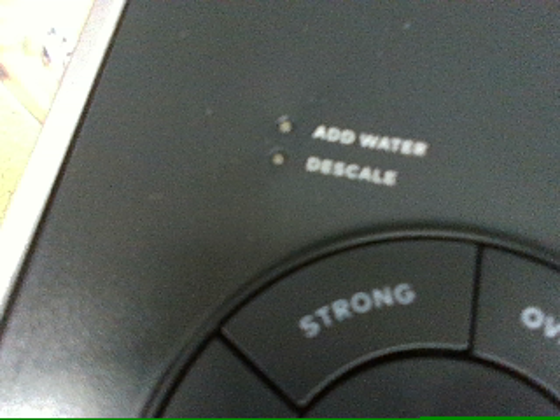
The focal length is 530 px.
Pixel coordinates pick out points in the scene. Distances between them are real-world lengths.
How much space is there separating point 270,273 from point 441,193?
24 mm

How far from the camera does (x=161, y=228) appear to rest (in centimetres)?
6.7

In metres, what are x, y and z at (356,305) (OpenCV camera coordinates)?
(0.008, 0.011, 0.062)

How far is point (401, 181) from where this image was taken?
0.068 meters

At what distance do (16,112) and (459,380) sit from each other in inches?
5.53

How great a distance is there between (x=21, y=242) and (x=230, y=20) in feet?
0.134

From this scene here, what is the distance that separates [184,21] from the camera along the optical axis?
77mm

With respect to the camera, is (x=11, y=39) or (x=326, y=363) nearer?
(x=326, y=363)

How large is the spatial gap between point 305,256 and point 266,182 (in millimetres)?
11

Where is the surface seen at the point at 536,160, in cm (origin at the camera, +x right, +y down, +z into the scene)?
(3.1, -0.6, 6.9)

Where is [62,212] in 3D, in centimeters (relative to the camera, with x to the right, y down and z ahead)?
(-2.9, 0.0, 6.8)

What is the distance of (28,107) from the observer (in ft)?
0.492

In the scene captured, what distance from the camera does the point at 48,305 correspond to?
0.064 metres

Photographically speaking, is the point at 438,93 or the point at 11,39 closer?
the point at 438,93

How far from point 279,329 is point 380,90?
35mm

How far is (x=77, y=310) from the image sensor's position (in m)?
0.064

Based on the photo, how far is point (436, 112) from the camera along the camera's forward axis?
0.071 metres

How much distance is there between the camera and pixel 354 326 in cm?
6.1

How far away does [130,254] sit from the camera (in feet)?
0.216
